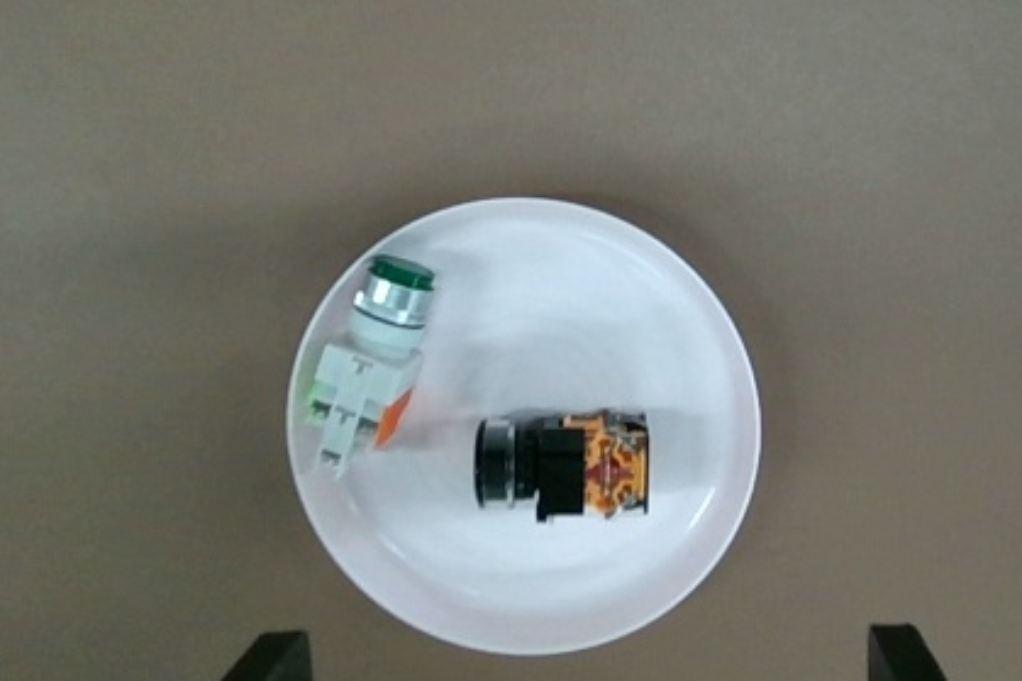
> Give me the width of the plate, please. Roughly is fine.
18 cm
